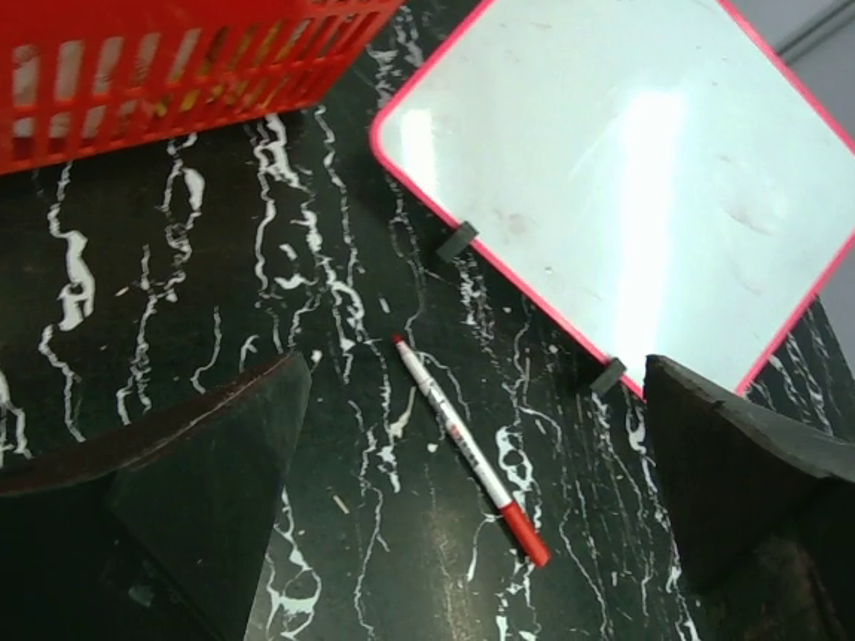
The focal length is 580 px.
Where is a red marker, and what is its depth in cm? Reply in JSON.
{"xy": [521, 525], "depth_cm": 36.1}
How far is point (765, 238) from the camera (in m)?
0.460
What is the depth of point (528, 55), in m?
0.415
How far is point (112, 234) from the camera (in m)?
0.300
